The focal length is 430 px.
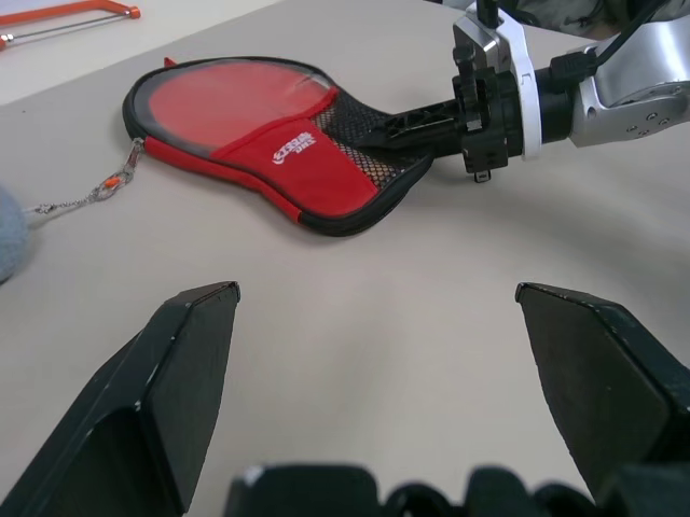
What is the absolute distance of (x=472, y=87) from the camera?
267 mm

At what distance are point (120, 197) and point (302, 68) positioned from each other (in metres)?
0.226

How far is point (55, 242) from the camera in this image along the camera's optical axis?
25.6cm

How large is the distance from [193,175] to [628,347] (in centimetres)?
30.0

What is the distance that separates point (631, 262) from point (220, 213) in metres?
0.272

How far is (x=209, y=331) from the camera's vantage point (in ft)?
0.266

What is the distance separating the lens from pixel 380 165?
30.6cm

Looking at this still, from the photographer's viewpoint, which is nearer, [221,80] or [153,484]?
[153,484]

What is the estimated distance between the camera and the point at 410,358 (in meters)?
0.215

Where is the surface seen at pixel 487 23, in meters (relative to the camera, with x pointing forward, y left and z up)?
(0.274, -0.092, 0.155)

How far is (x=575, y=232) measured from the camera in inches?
11.50

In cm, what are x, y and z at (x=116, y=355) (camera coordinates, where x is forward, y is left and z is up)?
(6.6, 3.6, -1.5)

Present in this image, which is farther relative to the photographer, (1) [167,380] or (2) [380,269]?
(2) [380,269]

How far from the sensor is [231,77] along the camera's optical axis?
0.398 metres

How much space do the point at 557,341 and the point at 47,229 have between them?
29.3 cm

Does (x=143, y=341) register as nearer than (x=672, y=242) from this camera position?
Yes

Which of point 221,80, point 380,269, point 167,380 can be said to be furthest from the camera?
point 221,80

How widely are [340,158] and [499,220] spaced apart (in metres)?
0.120

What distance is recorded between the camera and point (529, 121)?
263 millimetres

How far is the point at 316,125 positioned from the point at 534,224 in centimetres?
18.2

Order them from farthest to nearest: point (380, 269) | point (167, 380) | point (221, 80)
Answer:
point (221, 80), point (380, 269), point (167, 380)

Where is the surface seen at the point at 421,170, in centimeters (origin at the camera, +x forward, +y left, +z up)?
(30.6, -5.4, 6.4)

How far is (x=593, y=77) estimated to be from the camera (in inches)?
9.98
